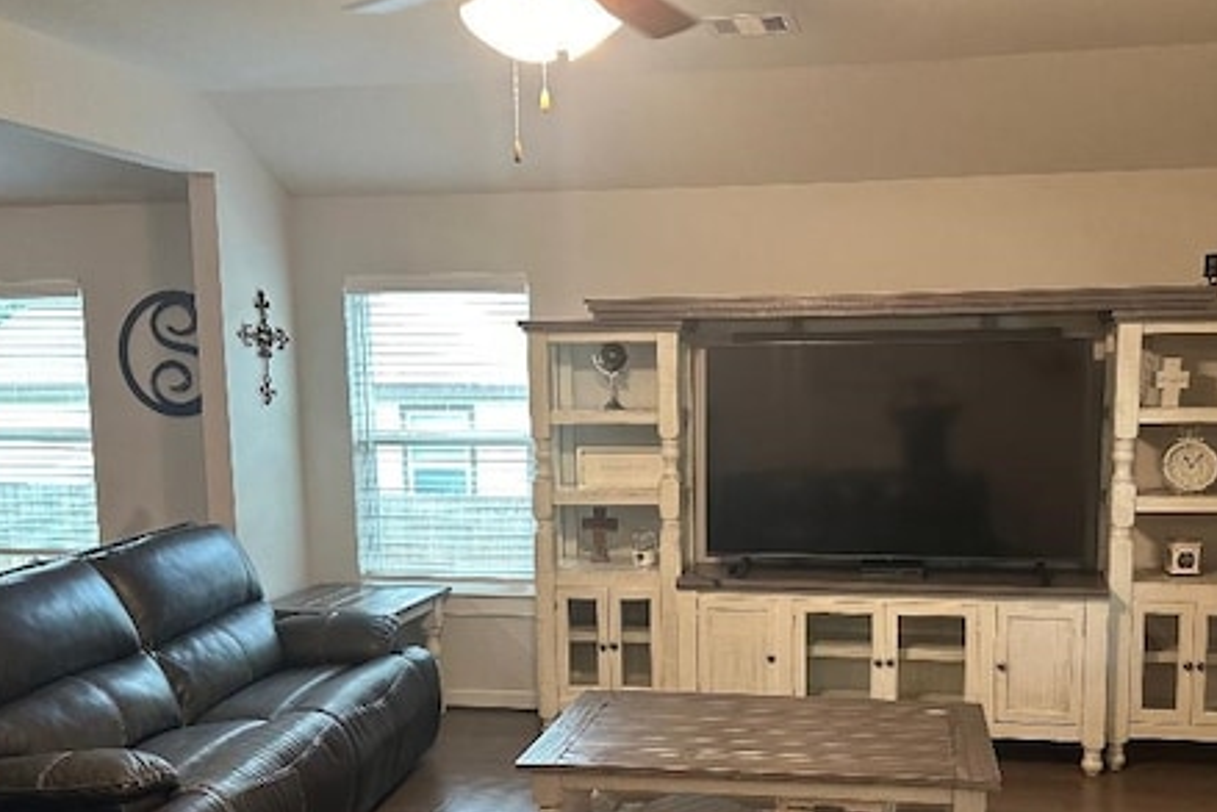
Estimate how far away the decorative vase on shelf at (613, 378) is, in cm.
532.0
